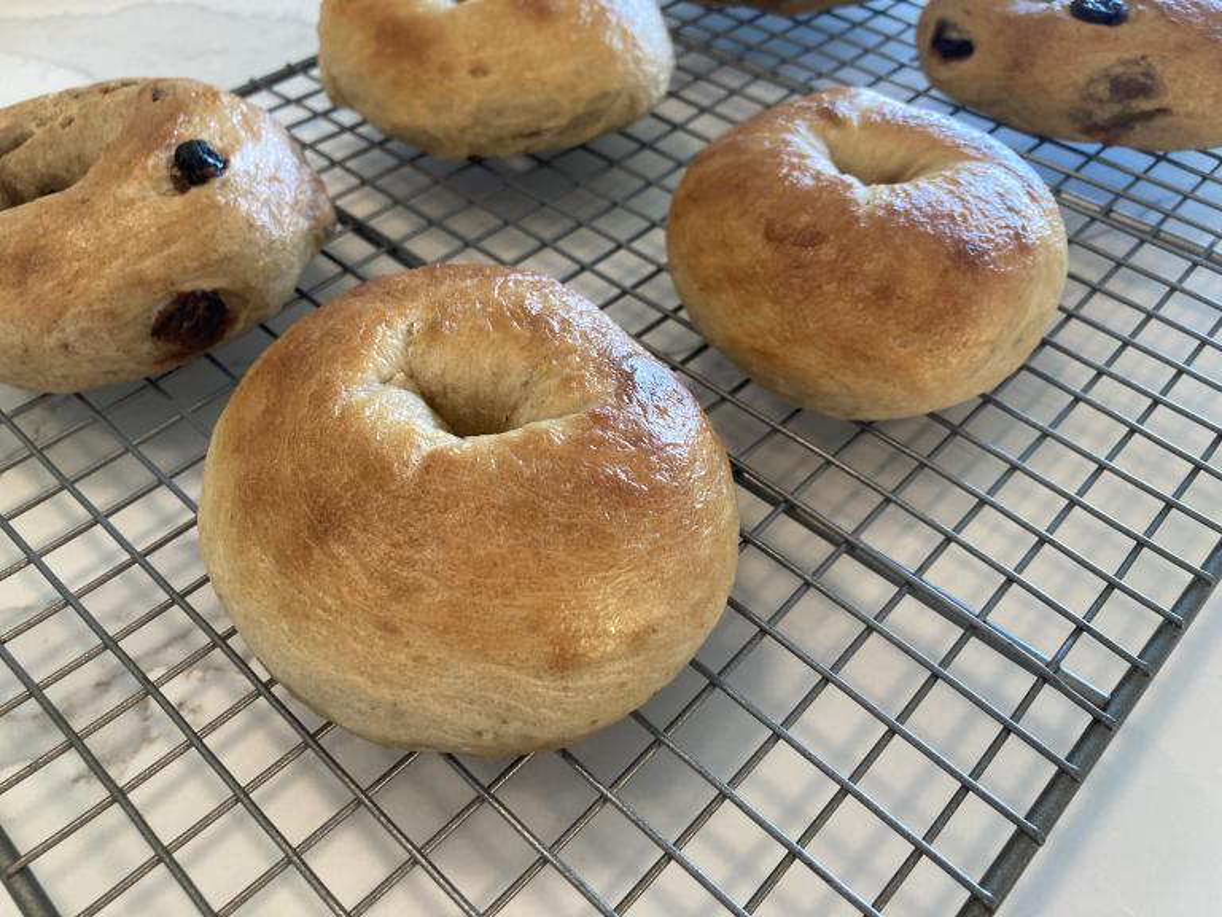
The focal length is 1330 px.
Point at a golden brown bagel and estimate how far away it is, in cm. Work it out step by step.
Location: (467, 515)
Opposite edges: (209, 457), (734, 567)
Size in pixels = sqrt((734 - 209)^2 + (567 - 457)^2) = 536 px
True size ≈ 8.9 cm
Distance = focal length * true size / size in pixels = 1330 * 8.9 / 536 = 22.1 cm
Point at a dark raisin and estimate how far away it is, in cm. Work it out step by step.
Location: (193, 320)
Opposite edges: (153, 333), (228, 309)
Size in pixels = sqrt((228 - 153)^2 + (333 - 309)^2) = 79 px
True size ≈ 1.6 cm
Distance = focal length * true size / size in pixels = 1330 * 1.6 / 79 = 26.9 cm
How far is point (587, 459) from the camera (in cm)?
22.3
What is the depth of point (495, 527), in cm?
21.6
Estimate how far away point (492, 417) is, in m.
0.249
